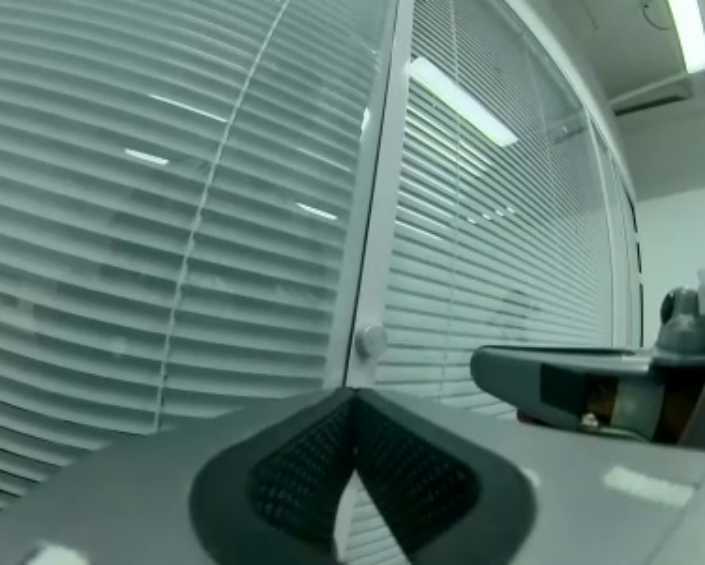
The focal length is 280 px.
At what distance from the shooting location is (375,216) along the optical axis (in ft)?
0.941

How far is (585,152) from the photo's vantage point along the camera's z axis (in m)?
0.831

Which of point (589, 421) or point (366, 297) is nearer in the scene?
point (589, 421)

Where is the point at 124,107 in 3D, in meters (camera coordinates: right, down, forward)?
(-0.207, -0.151, 0.186)

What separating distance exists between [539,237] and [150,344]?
66.1 centimetres

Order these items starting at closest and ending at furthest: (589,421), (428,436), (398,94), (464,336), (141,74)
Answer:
(428,436)
(589,421)
(141,74)
(398,94)
(464,336)

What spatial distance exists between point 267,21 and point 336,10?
12.0 cm

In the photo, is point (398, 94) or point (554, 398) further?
point (398, 94)

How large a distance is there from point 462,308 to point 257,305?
10.86 inches

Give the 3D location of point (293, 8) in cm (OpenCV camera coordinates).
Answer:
(-8.0, -35.3, 26.7)

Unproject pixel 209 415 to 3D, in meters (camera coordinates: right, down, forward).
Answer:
(-0.125, 0.119, 0.226)

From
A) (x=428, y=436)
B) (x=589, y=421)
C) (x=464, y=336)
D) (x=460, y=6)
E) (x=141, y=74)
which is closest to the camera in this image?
(x=428, y=436)

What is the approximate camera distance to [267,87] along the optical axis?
25.5cm

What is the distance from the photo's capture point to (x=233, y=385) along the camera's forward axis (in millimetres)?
237

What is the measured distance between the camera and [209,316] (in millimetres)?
230

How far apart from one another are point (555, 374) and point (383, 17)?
0.519 meters

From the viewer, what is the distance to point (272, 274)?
259mm

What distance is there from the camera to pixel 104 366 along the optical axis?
18.4cm

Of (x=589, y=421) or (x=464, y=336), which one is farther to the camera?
(x=464, y=336)

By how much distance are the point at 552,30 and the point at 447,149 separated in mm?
1361

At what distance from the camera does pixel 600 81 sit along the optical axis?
1417 millimetres

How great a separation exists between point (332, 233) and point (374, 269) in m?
0.057

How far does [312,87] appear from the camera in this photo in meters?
0.281
